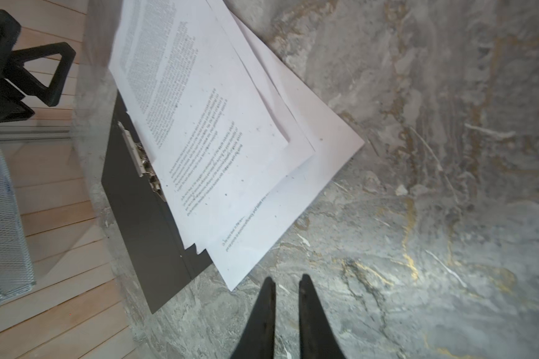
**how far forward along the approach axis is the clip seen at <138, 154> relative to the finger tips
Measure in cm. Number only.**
23.3

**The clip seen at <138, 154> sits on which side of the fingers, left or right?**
left

